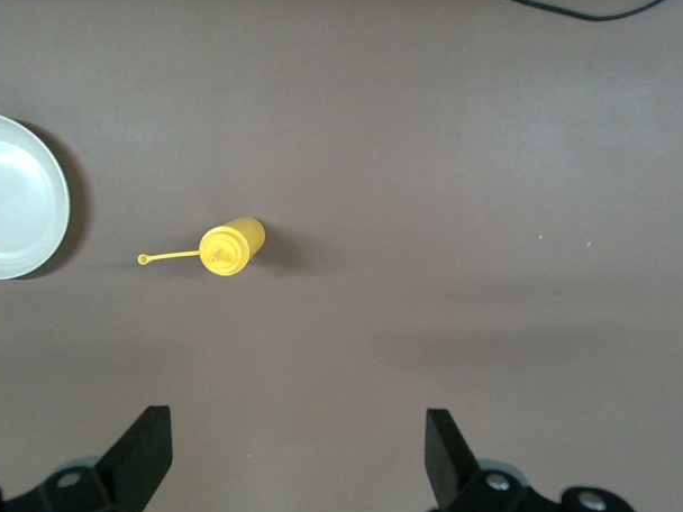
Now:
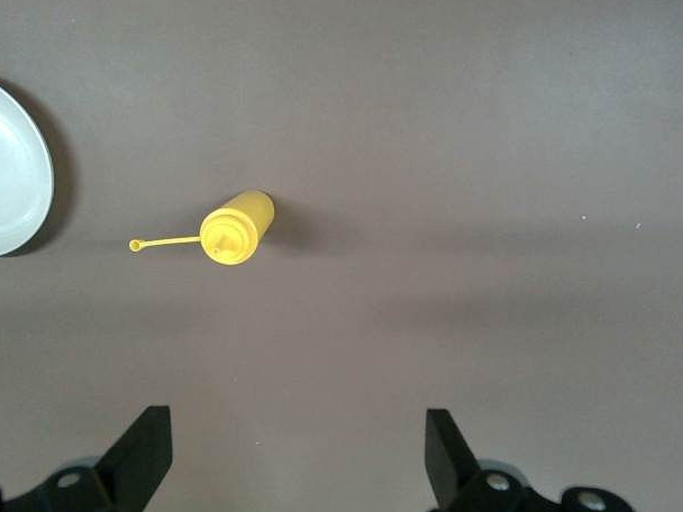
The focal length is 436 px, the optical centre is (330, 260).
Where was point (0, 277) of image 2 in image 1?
[15, 298]
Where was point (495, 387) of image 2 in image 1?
[471, 396]
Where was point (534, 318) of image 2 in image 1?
[502, 329]
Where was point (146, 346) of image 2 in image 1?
[147, 361]
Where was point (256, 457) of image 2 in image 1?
[249, 469]
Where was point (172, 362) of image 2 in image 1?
[171, 376]
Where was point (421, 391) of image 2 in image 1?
[402, 400]
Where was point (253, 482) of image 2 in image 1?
[245, 494]
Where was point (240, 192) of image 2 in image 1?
[235, 218]
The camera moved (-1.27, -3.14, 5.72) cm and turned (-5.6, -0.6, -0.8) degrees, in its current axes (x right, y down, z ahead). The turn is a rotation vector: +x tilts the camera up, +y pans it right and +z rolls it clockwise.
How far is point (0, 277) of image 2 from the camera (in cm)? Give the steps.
In image 1: (15, 298)
Lens distortion: small
Without the rotation = (15, 298) rotated by (5.6, 0.6, 0.8) degrees = (23, 251)
Shift in y = 251 − 277 = -26 px
Pixels from centre = 251 − 260 = -9 px
Depth = (focal length × move down − pixels from centre × move ahead) ÷ shift = (436 × (-3.14) − (-9) × 5.72) ÷ (-26) = (-1369.04 − (-51.48)) ÷ (-26) = -1317.56 ÷ (-26) = 50.7 cm
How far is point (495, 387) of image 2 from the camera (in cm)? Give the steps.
In image 1: (471, 396)
Lens distortion: small
Without the rotation = (471, 396) rotated by (5.6, 0.6, 0.8) degrees = (471, 353)
Shift in y = 353 − 387 = -34 px
Pixels from centre = 353 − 260 = 93 px
Depth = (focal length × move down − pixels from centre × move ahead) ÷ shift = (436 × (-3.14) − 93 × 5.72) ÷ (-34) = (-1369.04 − 531.96) ÷ (-34) = -1901 ÷ (-34) = 55.9 cm
